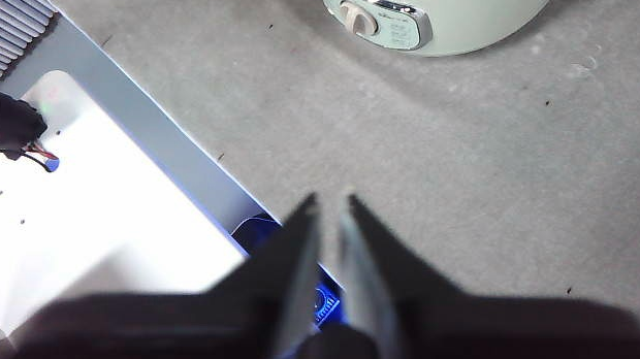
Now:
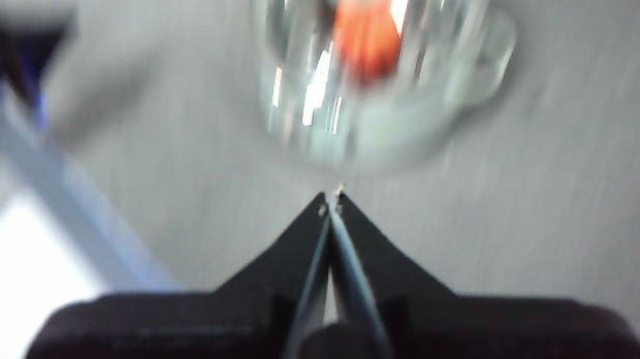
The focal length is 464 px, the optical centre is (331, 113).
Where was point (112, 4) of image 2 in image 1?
out of view
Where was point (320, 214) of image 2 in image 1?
on the gripper
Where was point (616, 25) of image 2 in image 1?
out of view
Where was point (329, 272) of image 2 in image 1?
on the gripper
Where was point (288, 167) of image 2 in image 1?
[350, 70]
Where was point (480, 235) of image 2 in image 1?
[570, 140]
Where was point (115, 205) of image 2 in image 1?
[176, 113]
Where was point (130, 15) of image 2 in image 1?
out of view
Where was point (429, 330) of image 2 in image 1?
on the gripper
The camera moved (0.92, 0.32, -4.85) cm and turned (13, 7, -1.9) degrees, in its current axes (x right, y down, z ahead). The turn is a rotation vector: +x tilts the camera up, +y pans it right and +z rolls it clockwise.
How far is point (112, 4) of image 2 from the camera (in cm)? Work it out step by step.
Match in image 1: out of view, so can't triangulate
Depth ≈ 70.2 cm
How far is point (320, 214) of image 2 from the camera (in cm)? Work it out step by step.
Match in image 1: it moves with the camera, so can't triangulate
Depth ≈ 11.2 cm
